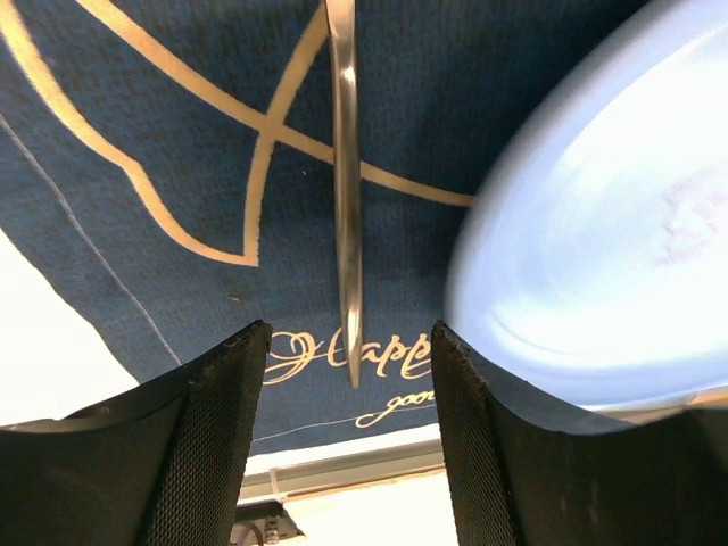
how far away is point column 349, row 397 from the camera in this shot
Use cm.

The camera is 22.3cm from point column 349, row 397.

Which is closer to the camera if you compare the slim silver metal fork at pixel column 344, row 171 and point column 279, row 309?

The slim silver metal fork at pixel column 344, row 171 is closer to the camera.

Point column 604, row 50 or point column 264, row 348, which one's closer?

That's point column 604, row 50.

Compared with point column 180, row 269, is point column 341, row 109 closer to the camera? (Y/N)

Y

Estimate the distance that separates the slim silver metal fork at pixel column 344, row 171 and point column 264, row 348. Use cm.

That's roughly 6.5cm.

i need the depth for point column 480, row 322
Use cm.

Somewhere near 16.2cm.

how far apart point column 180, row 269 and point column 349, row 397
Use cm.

I'd say 11.5cm.

